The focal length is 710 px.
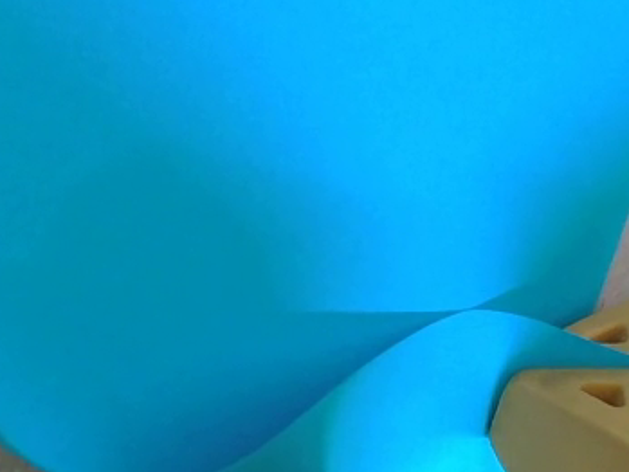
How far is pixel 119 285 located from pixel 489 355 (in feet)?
0.193

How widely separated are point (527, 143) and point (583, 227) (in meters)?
0.023

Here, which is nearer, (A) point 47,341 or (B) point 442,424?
(A) point 47,341

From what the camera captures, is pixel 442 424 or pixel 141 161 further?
pixel 442 424

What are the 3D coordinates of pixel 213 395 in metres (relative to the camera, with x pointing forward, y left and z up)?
(0.075, 0.011, -0.017)

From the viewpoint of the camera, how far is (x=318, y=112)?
7.1cm

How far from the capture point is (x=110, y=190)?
6.1 cm

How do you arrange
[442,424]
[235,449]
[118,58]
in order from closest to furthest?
[118,58]
[235,449]
[442,424]

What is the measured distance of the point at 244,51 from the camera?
0.064 meters

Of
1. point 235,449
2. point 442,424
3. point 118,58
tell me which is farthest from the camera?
point 442,424

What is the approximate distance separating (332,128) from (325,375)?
0.030m

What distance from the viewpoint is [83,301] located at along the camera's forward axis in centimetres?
6.3

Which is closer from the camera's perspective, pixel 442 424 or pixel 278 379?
pixel 278 379

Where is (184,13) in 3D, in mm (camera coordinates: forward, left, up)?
(60, 11, 19)

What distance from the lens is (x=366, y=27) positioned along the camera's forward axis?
0.071 meters

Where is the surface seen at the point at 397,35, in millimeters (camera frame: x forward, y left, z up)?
(74, -9, 21)

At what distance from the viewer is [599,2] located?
0.299 ft

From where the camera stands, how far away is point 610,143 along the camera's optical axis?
0.342ft

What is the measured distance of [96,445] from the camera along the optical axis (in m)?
0.068

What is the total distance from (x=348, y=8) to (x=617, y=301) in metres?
0.082

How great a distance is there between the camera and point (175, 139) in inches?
2.48

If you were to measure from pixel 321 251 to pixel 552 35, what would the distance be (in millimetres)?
40
